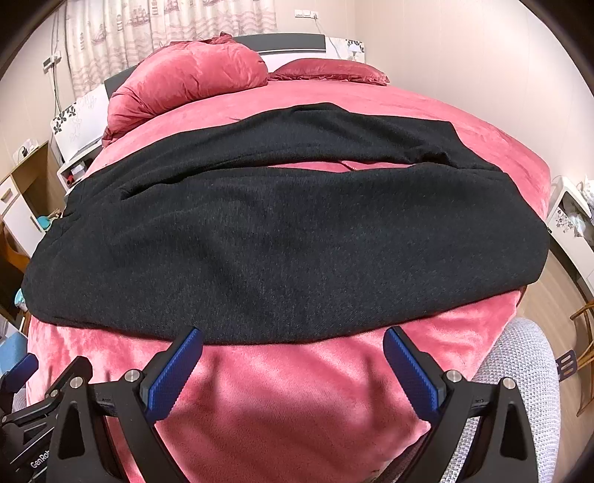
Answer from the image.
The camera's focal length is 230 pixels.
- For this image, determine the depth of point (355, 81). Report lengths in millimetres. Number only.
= 995
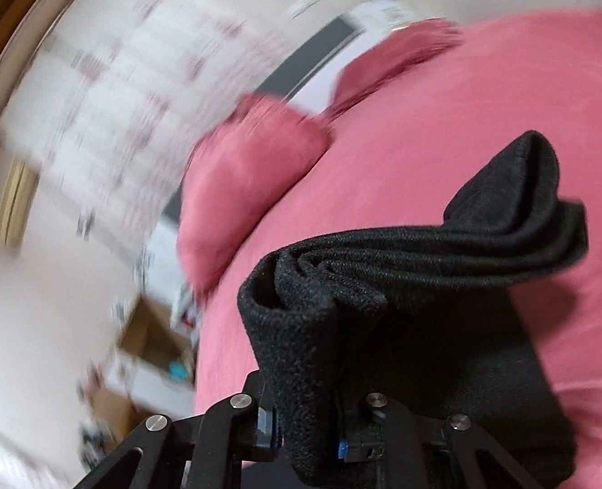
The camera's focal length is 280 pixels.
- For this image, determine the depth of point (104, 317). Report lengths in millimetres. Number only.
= 2009
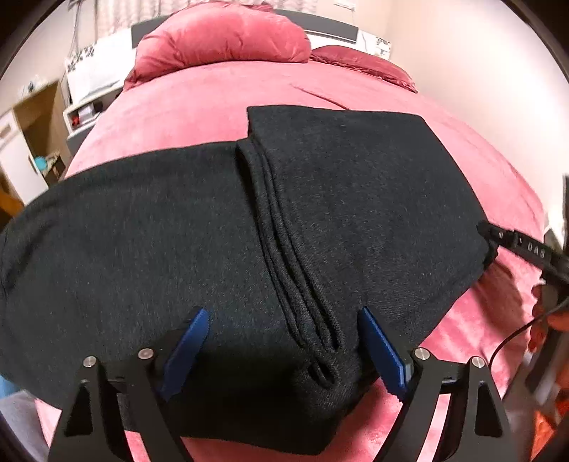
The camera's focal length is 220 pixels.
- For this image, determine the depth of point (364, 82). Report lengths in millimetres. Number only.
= 647
